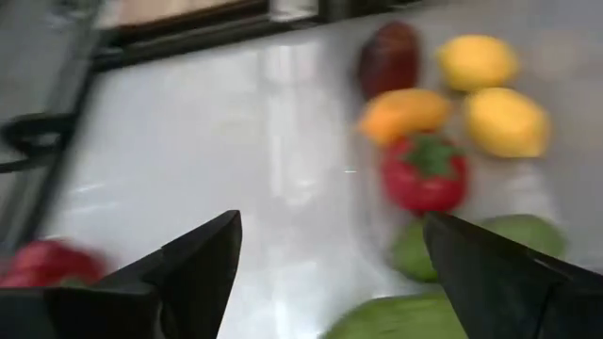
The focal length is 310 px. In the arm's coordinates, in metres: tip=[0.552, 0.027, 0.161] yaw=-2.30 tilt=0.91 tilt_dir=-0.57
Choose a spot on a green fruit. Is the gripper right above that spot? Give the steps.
Green fruit: at (409, 250)
Spot straight below the gripper: (356, 296)
Error right in the picture ≈ 0.039 m
Error up in the picture ≈ 0.021 m
Picture right, in the arm's axes = (cos(yaw), sin(yaw)) = (cos(-2.30), sin(-2.30)) = (-0.666, -0.746)
Picture up, in the arm's axes = (-sin(yaw), cos(yaw)) = (0.746, -0.666)
Move = error right × picture right + error up × picture up = 0.039 × (-0.666, -0.746) + 0.021 × (0.746, -0.666) = (-0.010, -0.043) m
Target = tip + move = (0.552, 0.027) + (-0.010, -0.043) = (0.542, -0.016) m
Distance to move = √((-0.010)² + (-0.043)²) = 0.044 m
Lined up (within 0.02 m)? 0.044 ≥ 0.02, so no
